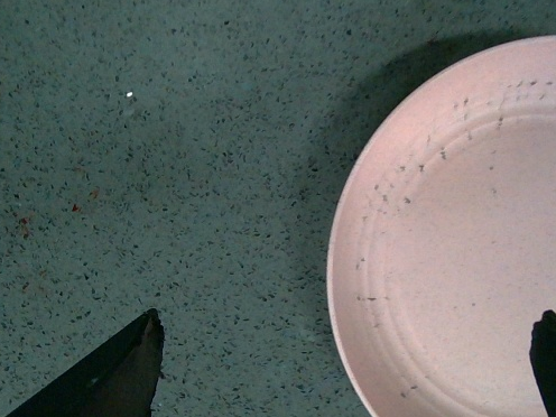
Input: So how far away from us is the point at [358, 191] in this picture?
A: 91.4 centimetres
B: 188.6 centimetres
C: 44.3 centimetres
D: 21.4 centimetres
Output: D
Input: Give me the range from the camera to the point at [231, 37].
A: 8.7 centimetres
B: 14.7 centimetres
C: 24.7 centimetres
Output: C
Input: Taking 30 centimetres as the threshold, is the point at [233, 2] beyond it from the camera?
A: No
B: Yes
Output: A
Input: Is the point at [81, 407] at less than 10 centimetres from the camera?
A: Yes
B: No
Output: A
